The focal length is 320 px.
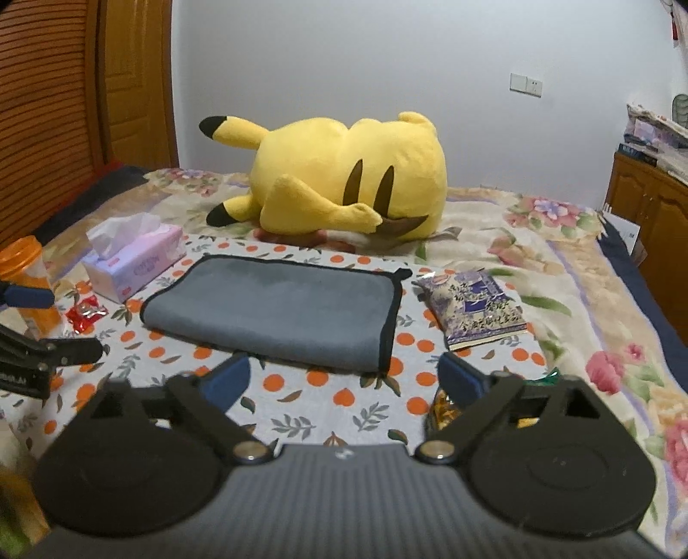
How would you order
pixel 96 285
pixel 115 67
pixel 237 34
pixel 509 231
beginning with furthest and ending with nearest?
pixel 237 34
pixel 115 67
pixel 509 231
pixel 96 285

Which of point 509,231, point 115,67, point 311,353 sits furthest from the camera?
point 115,67

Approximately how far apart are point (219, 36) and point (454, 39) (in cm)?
128.0

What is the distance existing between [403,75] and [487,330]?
1426mm

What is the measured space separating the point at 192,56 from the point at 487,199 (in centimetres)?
182.8

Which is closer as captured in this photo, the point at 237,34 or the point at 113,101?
the point at 113,101

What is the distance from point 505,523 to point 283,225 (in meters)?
0.551

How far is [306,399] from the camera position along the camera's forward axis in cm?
27.9

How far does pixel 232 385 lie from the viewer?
0.111 metres

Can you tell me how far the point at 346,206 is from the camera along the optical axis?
525 mm

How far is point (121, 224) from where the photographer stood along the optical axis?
375mm

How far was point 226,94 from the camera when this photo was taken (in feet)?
4.961

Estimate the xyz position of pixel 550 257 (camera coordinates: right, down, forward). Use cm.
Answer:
(43.3, -5.0, 57.4)

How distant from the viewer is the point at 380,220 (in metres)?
0.534

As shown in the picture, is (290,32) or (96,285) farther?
(290,32)

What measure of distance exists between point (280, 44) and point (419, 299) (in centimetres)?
161.4

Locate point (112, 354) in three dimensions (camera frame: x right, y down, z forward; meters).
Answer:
(-0.278, 0.087, 0.298)

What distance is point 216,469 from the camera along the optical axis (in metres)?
0.047

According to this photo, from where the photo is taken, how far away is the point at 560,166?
131.1 cm

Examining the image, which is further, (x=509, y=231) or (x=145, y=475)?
(x=509, y=231)

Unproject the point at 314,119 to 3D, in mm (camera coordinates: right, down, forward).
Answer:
(-62, -322, 574)

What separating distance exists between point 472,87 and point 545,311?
4.359 feet

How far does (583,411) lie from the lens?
0.066 m
